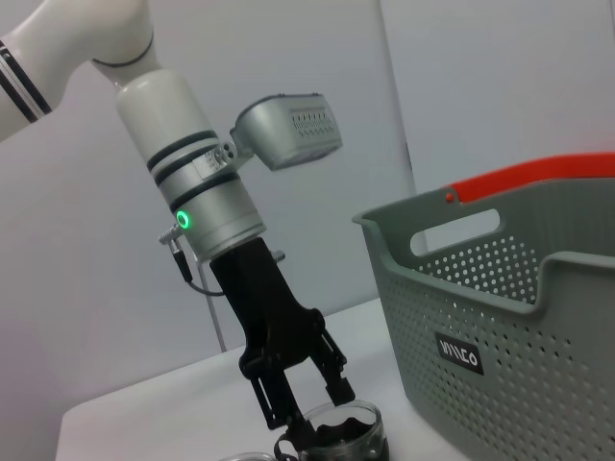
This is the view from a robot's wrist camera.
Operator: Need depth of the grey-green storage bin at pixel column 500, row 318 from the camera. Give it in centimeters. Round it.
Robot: Maybe 37 cm.
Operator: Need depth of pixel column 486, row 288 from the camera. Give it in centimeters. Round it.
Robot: Maybe 64 cm.
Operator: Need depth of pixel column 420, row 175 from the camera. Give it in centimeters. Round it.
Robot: Maybe 92 cm.
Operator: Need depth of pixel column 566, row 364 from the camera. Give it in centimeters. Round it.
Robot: Maybe 33 cm.
